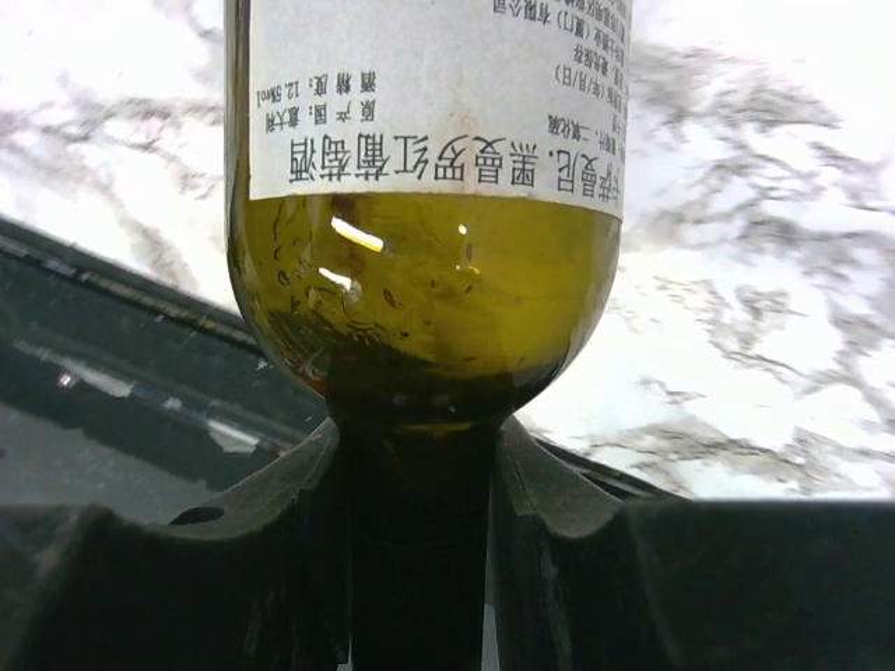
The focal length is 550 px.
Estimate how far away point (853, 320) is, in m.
0.266
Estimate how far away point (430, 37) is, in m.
0.087
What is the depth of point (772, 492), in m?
0.313
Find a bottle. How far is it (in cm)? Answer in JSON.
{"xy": [427, 150], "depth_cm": 8.9}
